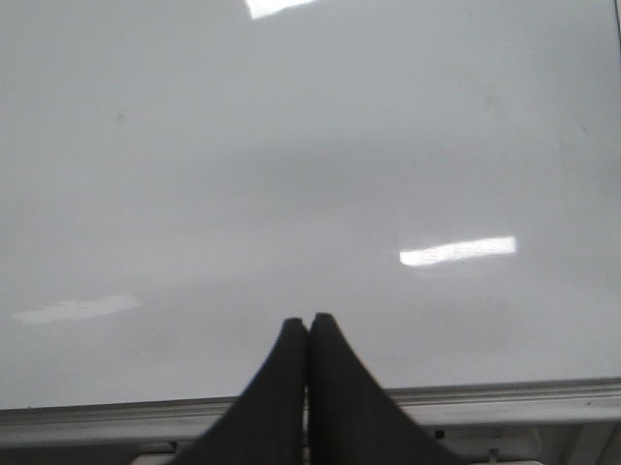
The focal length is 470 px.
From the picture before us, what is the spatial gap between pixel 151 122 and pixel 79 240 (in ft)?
0.240

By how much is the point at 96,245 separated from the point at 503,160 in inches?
8.14

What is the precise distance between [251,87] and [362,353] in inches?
5.56

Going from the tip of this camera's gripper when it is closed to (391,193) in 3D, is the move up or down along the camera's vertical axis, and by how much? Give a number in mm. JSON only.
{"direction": "up", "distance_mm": 46}

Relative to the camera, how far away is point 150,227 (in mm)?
245

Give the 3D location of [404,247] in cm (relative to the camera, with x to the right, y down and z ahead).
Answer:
(4.3, 1.2, 22.8)

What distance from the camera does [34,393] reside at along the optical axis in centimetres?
25.5

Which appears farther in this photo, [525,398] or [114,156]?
[114,156]

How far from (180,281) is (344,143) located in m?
0.108

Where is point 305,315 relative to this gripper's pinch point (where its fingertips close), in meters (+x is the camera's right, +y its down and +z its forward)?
(-0.005, 0.014, 0.118)

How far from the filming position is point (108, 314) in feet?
0.817

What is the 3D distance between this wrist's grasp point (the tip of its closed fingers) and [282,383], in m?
0.036

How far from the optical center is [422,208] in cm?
22.7

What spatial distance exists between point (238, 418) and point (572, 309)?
19.4cm

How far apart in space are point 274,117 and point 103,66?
93 mm

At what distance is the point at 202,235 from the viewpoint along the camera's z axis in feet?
0.793

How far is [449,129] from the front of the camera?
8.81 inches

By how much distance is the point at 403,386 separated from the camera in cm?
22.7

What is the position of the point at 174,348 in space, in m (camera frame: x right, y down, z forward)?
(-0.072, 0.064, 0.244)

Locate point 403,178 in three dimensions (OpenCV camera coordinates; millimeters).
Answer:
(43, -21, 228)

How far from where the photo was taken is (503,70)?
22.0 cm

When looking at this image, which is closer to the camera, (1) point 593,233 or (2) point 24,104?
(1) point 593,233

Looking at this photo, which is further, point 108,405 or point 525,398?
point 108,405

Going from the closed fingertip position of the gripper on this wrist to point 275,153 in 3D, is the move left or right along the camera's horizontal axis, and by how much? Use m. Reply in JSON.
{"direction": "left", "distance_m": 0.020}

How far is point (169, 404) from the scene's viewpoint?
9.58 inches
